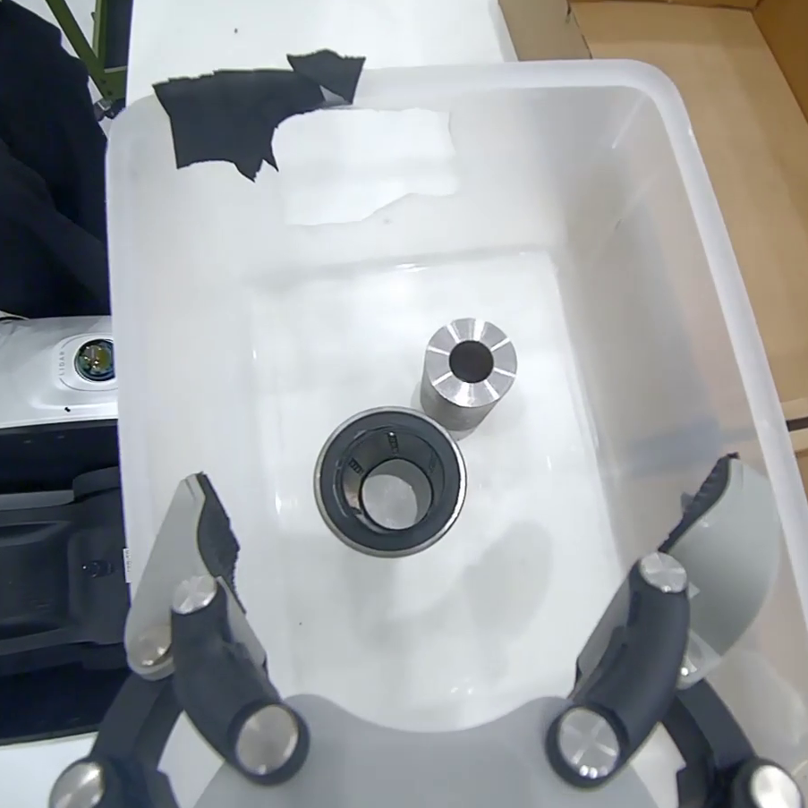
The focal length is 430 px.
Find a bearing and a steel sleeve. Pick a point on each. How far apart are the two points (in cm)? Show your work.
Bearing: pixel (335, 494), depth ≈ 14.3 cm
Steel sleeve: pixel (448, 384), depth ≈ 17.1 cm
Gap in the image plane ≈ 5.6 cm
Depth gap = 17.1 - 14.3 = 2.8 cm
Total distance = √(gap in the image plane² + depth gap²) = √(5.6² + 2.8²) = 6.3 cm
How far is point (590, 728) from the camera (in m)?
0.057
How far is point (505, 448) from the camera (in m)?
0.220
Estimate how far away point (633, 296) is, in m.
0.181
